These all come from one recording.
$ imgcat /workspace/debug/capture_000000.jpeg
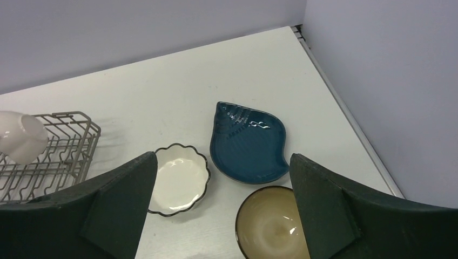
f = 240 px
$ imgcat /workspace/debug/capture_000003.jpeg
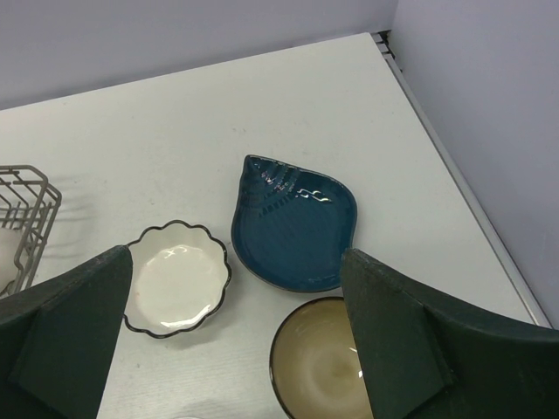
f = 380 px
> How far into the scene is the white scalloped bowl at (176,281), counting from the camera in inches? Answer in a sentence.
I'd say 18.5 inches.
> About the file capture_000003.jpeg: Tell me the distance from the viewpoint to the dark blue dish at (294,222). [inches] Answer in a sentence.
The dark blue dish at (294,222) sits about 19.0 inches away.
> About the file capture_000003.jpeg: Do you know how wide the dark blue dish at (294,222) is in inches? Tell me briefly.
5.8 inches wide.
